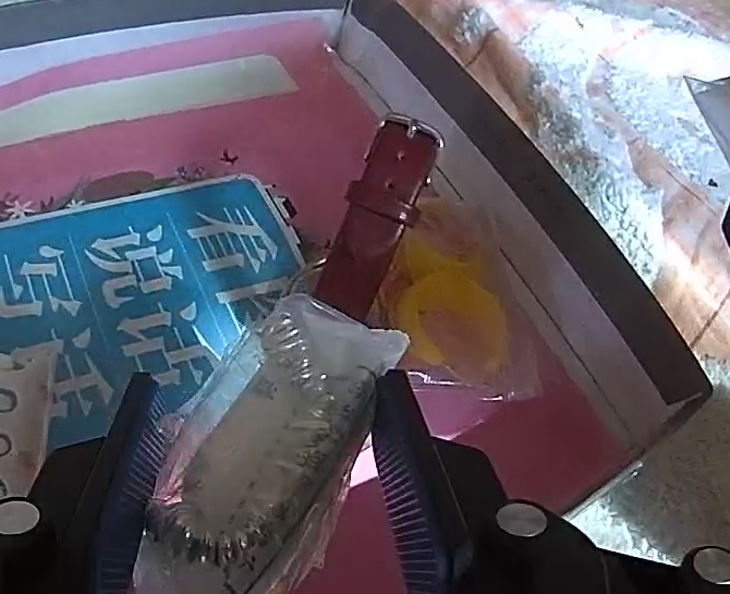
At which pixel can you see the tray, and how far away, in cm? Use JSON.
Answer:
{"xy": [527, 181], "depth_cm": 23.2}

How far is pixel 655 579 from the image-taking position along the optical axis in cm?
7.8

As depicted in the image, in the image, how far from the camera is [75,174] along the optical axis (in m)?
0.207

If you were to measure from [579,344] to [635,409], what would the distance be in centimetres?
3.1

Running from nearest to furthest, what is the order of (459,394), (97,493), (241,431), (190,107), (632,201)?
(97,493) → (241,431) → (459,394) → (190,107) → (632,201)

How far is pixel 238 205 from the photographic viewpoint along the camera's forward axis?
0.219 meters

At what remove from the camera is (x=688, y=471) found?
0.211 metres

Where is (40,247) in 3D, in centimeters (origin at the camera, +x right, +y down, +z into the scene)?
(-9.7, -1.4, 18.4)

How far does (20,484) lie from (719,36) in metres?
0.522

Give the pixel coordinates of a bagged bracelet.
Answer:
[266, 475]

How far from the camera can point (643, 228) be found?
10.44 inches

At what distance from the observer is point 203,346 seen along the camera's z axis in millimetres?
186

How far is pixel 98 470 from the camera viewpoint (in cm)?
8.7

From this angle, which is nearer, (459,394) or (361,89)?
(459,394)

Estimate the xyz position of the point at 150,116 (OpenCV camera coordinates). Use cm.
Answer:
(-7.9, -6.8, 23.6)

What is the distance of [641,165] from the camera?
293mm

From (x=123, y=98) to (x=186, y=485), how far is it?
17.8 cm

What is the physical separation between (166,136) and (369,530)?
15.3cm

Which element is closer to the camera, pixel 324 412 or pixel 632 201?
pixel 324 412
